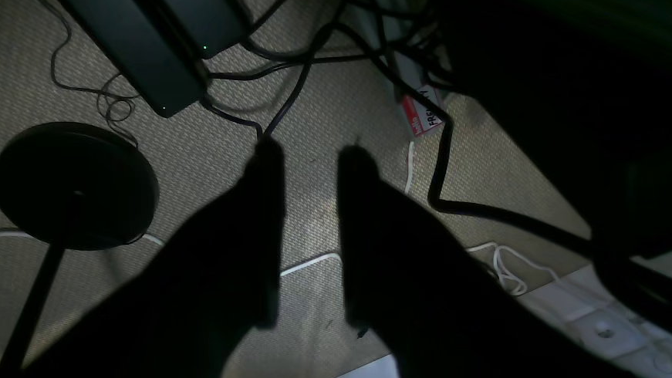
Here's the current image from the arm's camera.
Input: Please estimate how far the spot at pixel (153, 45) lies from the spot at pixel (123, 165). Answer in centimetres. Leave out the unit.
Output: 18.6
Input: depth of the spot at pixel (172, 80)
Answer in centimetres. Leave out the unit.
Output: 54.2
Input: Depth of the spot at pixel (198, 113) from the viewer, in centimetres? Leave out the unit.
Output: 59.3
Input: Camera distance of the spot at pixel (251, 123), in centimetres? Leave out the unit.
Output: 61.7
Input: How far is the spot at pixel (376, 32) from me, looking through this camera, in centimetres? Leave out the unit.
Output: 57.9
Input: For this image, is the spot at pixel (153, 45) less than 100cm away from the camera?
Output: yes
